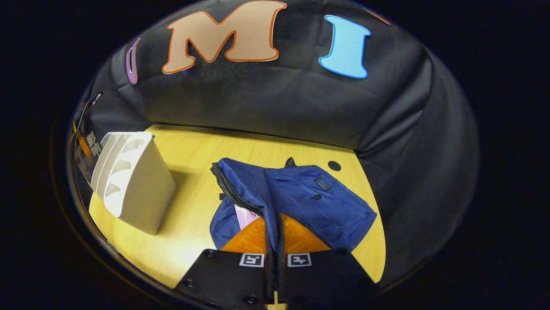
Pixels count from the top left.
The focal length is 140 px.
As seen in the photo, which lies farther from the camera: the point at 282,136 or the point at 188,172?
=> point at 282,136
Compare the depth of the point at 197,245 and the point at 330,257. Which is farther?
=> point at 197,245
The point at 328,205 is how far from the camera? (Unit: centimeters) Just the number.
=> 33.8
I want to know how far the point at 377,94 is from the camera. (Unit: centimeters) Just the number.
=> 32.2
